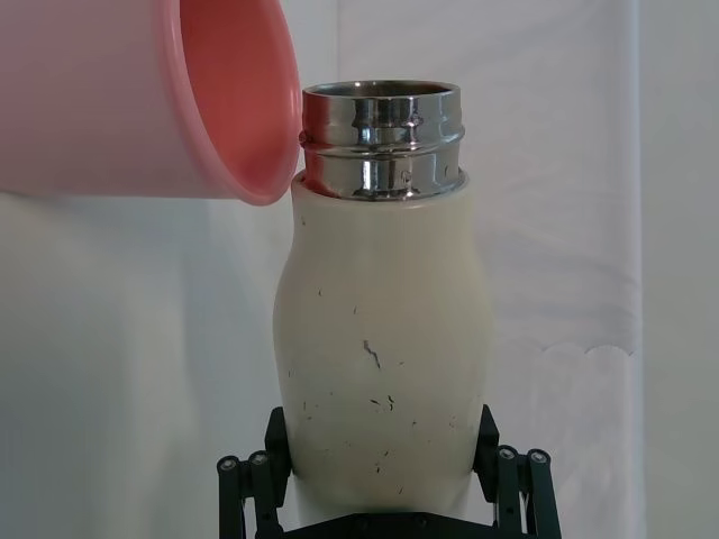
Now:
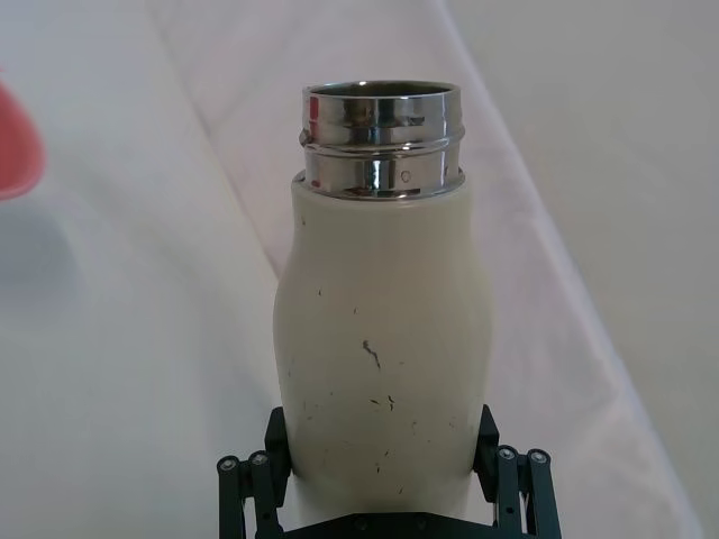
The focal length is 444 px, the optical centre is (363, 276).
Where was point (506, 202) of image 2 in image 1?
[610, 327]
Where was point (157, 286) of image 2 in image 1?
[260, 275]
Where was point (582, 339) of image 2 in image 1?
[621, 491]
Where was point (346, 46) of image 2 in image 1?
[524, 101]
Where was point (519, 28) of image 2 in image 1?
[696, 161]
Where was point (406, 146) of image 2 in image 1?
moved
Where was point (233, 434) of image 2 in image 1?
hidden
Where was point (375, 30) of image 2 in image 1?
[561, 100]
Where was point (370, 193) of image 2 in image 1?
moved
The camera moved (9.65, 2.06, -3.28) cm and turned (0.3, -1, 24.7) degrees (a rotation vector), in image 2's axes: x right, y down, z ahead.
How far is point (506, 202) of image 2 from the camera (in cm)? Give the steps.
Same point in image 1: (610, 327)
Lens distortion: small
Without the rotation = (610, 327) rotated by (-0.3, 1, -24.7) degrees = (619, 219)
Parallax in x = 619 - 506 = 113 px
Pixels from centre = 619 - 363 = 256 px
Depth = (focal length * move right - pixels from centre * move ahead) / parallax = (444 * 9.65 - 256 * (-3.28)) / 113 = (4284.6 - (-839.68)) / 113 = 5124.28 / 113 = 45.3 cm
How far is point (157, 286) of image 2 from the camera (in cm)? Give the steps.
Same point in image 1: (260, 275)
Lens distortion: small
Without the rotation = (260, 275) rotated by (-0.3, 1, -24.7) degrees = (277, 319)
Parallax in x = 277 - 157 = 120 px
Pixels from centre = 277 - 363 = -86 px
Depth = (focal length * move right - pixels from centre * move ahead) / parallax = (444 * 9.65 - (-86) * (-3.28)) / 120 = (4284.6 - 282.08) / 120 = 4002.52 / 120 = 33.4 cm
